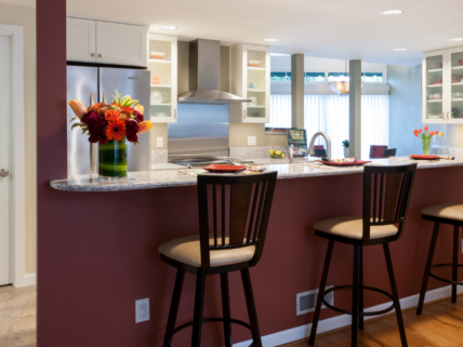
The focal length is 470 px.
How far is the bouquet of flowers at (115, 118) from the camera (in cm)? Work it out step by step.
Edge pixels: (70, 121), (150, 121)
Real size ≈ 35.9 cm
Size in pixels = 150 − 70 = 80 px
Depth = focal length × real size ÷ size in pixels = 470 × 35.9 ÷ 80 = 210.9 cm
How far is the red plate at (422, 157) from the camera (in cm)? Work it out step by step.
Edge pixels: (409, 156), (440, 157)
Real size ≈ 22.3 cm
Size in pixels = √((440 − 409)² + (157 − 156)²) = 31 px
Depth = focal length × real size ÷ size in pixels = 470 × 22.3 ÷ 31 = 338.1 cm
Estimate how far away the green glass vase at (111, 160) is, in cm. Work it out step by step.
Edge pixels: (112, 140), (113, 177)
Real size ≈ 17.2 cm
Size in pixels = √((113 − 112)² + (177 − 140)²) = 37 px
Depth = focal length × real size ÷ size in pixels = 470 × 17.2 ÷ 37 = 218.5 cm
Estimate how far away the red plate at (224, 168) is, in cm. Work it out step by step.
Edge pixels: (203, 168), (245, 168)
Real size ≈ 22.7 cm
Size in pixels = 245 − 203 = 42 px
Depth = focal length × real size ÷ size in pixels = 470 × 22.7 ÷ 42 = 254.0 cm
